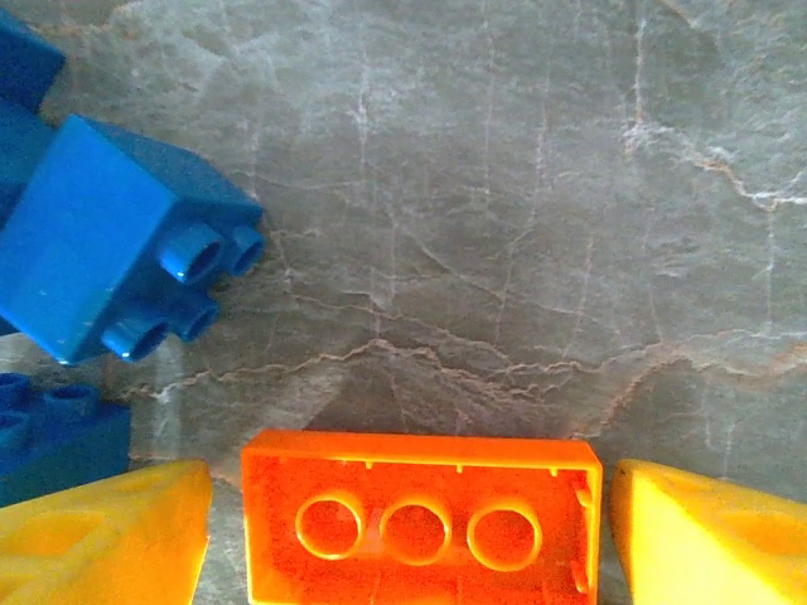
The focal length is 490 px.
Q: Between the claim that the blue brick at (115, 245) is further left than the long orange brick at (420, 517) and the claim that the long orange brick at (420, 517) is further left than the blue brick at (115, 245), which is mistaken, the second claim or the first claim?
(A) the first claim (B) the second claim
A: B
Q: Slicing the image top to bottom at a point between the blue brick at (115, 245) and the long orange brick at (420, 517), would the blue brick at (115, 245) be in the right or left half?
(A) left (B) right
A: A
